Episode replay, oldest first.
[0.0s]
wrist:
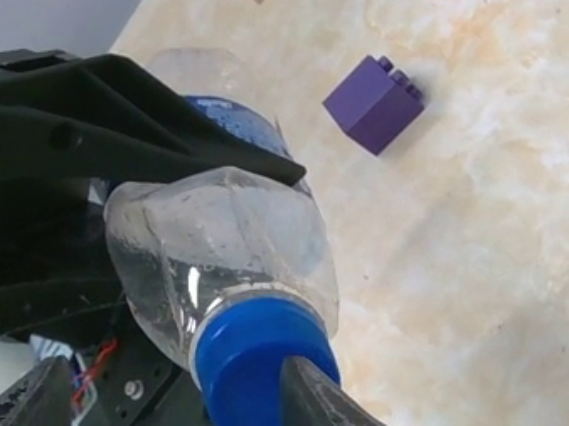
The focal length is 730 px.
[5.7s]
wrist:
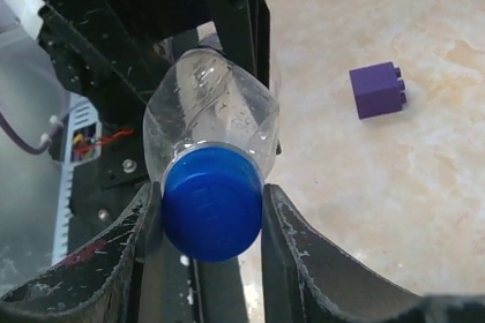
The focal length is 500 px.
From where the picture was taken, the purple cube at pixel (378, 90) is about 0.421 metres away.
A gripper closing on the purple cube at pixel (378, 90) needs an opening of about 0.043 metres.
